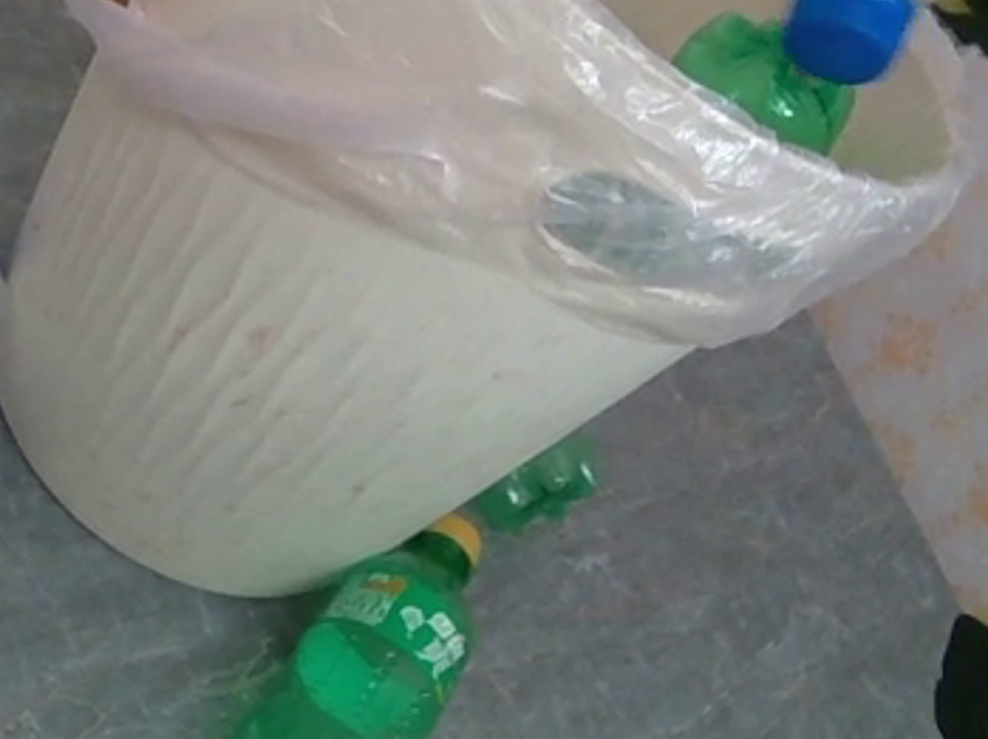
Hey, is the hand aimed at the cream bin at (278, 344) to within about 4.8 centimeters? No
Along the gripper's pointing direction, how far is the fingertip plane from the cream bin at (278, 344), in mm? 221
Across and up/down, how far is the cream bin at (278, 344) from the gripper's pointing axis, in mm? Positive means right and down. -33, 96
